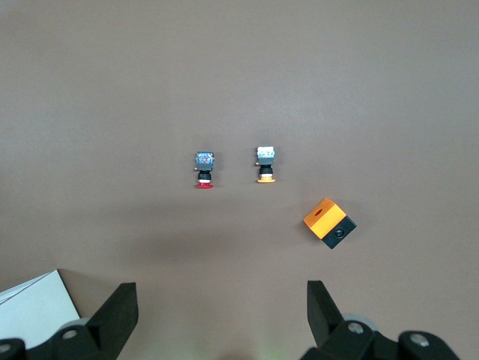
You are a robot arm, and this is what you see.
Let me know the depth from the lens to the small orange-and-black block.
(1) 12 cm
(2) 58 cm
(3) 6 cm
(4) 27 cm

2

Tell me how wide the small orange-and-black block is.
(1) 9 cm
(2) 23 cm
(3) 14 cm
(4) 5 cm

1

